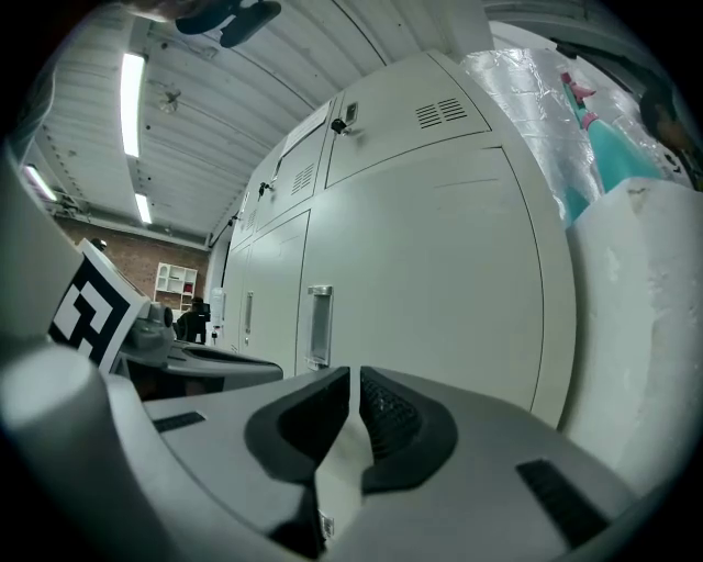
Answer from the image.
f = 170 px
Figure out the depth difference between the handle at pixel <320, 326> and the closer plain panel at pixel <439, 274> 77 mm.
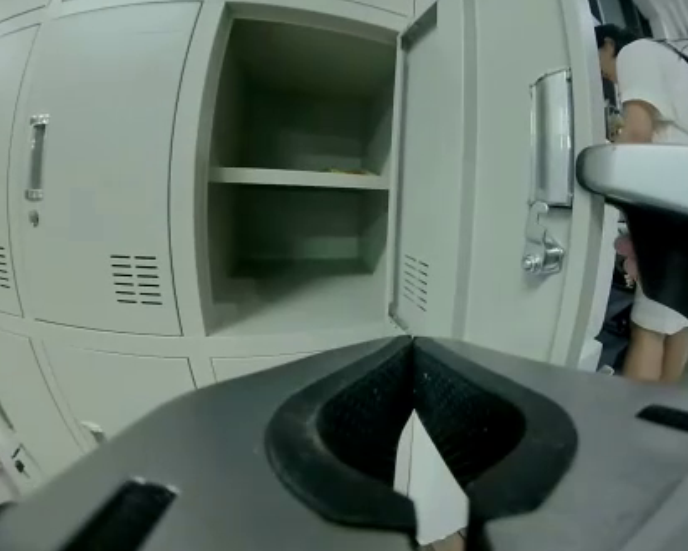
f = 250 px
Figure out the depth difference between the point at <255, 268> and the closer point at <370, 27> 372 mm.
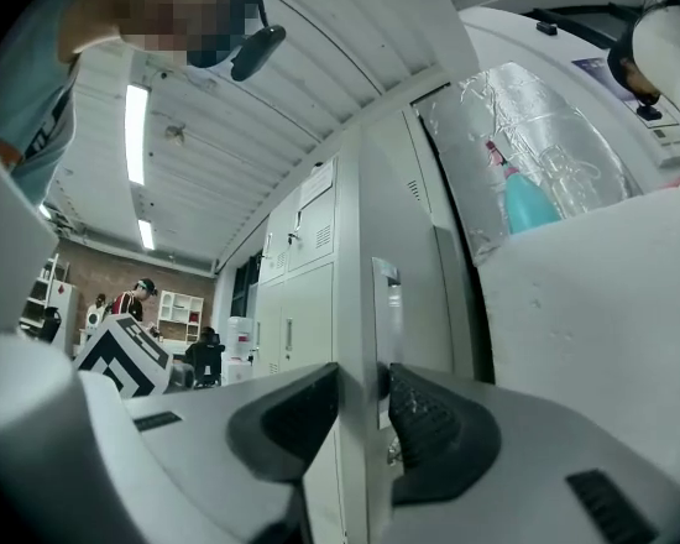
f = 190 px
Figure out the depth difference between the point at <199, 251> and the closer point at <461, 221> 3430 mm.
